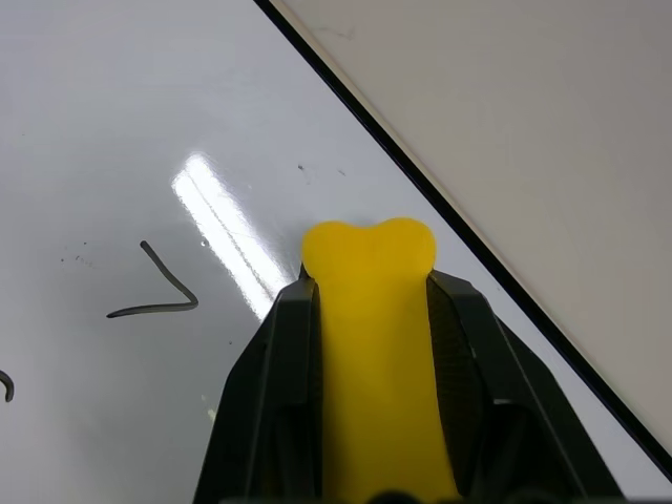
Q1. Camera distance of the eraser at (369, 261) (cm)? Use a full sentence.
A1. Along the camera's viewing axis, the eraser at (369, 261) is 9.7 cm out.

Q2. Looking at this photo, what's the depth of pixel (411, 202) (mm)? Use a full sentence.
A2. Pixel (411, 202) appears at a camera distance of 124 mm.

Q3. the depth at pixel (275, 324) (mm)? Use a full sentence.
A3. The estimated depth of pixel (275, 324) from the camera is 73 mm.

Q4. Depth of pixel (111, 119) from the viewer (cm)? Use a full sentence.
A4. Pixel (111, 119) has a depth from the camera of 12.7 cm.

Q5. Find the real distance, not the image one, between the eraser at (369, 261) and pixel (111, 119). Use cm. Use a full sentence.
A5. The actual distance between the eraser at (369, 261) and pixel (111, 119) is close to 9.3 cm.

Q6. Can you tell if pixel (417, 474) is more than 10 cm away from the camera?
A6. no

